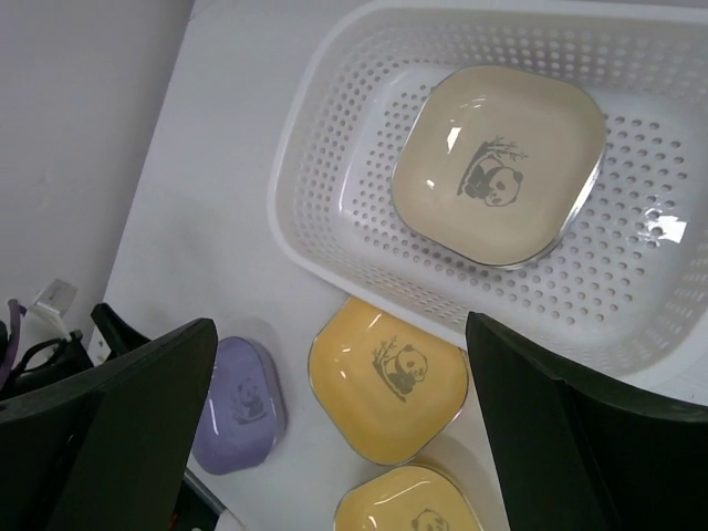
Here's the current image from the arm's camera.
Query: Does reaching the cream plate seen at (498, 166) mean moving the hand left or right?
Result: right
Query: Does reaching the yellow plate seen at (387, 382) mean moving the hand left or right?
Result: right
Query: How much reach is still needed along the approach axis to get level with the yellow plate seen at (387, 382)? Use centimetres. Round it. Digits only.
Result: 11
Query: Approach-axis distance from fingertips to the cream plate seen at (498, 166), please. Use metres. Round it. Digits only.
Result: 0.22
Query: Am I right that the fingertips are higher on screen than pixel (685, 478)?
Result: yes
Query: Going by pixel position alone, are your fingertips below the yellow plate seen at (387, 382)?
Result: no
